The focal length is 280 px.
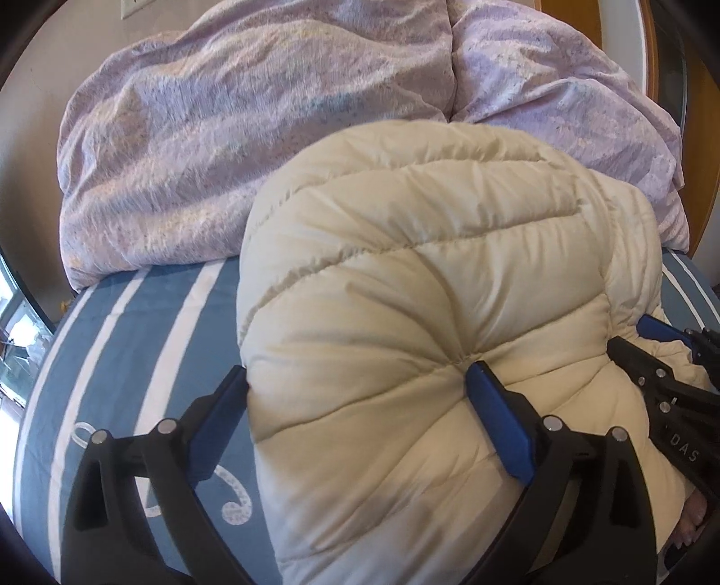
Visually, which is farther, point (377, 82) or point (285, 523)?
point (377, 82)

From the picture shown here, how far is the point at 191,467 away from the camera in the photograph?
5.8 cm

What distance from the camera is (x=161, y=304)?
243 mm

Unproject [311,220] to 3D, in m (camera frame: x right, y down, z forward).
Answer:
(-0.018, -0.028, 0.100)

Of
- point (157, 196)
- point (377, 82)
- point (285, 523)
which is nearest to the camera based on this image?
point (285, 523)

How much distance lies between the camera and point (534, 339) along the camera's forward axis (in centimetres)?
10.3

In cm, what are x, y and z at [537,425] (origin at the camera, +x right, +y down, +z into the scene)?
(5.5, 4.0, 6.6)

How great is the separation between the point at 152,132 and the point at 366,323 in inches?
13.50

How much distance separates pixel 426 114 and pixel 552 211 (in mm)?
213

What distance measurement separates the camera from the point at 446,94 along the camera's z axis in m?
0.250

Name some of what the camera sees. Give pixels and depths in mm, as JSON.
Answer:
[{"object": "cream quilted puffer jacket", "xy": [405, 270], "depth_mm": 93}, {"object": "crumpled lilac duvet", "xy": [252, 135], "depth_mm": 229}]

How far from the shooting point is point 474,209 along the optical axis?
10.0 centimetres

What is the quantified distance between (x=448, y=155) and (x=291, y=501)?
151 mm

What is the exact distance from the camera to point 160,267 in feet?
0.971

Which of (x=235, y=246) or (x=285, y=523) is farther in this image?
(x=235, y=246)

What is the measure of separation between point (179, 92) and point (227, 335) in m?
0.267

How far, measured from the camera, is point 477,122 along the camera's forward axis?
0.260m

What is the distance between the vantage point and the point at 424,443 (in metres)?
0.081
